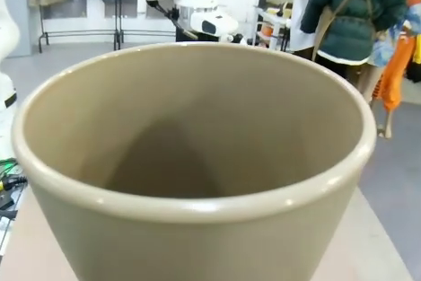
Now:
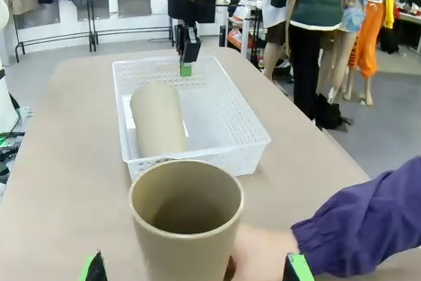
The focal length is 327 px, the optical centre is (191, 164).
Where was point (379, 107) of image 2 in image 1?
[397, 140]
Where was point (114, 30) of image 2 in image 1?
[140, 30]
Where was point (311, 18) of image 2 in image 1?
[340, 51]
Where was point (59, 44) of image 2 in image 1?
[84, 39]
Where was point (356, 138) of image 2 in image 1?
[370, 173]
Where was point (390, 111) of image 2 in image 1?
[407, 147]
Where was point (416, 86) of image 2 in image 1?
out of view
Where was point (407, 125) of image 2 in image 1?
out of view
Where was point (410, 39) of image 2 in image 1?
out of view
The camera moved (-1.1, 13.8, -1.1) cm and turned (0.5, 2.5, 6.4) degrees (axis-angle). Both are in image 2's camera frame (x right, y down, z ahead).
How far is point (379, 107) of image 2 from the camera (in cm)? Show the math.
Match in image 1: (397, 140)
Lens distortion: too large to triangulate
Depth: about 257.7 cm
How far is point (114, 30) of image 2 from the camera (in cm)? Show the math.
Match in image 1: (140, 30)
Lens distortion: too large to triangulate
Depth: about 360.0 cm
